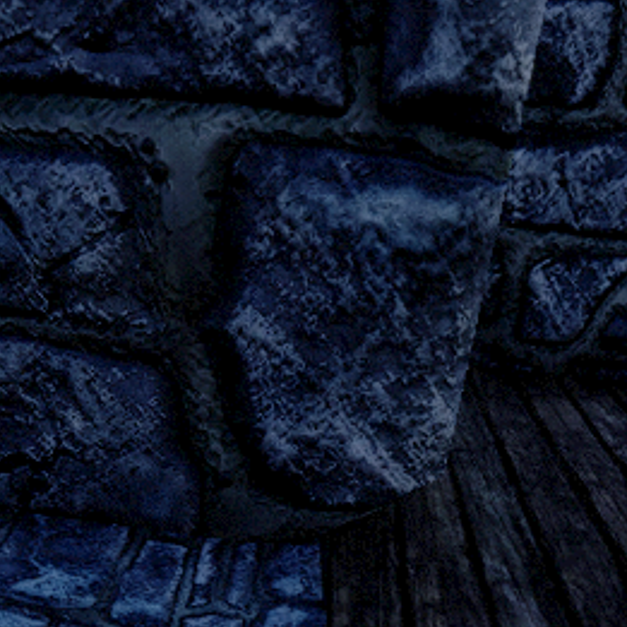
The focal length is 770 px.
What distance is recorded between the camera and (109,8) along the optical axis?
1.62 metres

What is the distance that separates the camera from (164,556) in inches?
70.9

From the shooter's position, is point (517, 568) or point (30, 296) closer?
point (30, 296)

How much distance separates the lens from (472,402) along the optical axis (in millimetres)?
3026

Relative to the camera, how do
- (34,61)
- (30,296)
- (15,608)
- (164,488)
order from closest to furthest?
(15,608)
(34,61)
(30,296)
(164,488)

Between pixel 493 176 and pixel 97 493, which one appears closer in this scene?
pixel 493 176

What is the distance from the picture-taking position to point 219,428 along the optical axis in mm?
1826

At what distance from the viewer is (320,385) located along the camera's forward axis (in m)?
1.79

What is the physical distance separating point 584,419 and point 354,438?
1.51 meters

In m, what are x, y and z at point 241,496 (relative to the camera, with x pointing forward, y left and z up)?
(1.87, 0.18, -0.46)

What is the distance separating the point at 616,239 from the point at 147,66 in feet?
7.47

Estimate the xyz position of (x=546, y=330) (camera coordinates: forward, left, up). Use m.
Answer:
(3.42, -0.95, -0.11)

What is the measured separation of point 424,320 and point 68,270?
31.7 inches

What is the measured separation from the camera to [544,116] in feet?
10.6

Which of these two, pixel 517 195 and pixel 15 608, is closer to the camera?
pixel 15 608

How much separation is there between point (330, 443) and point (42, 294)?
76cm

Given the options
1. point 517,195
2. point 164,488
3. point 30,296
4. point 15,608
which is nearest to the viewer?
point 15,608

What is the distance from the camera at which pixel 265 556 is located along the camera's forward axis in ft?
6.12

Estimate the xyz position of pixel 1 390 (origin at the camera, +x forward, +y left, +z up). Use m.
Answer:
(1.81, 0.77, -0.19)

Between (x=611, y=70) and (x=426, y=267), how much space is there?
72.0 inches

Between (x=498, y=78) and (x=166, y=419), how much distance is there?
1.00m

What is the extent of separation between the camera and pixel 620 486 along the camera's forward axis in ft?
8.05

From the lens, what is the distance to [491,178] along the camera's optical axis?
5.72 ft
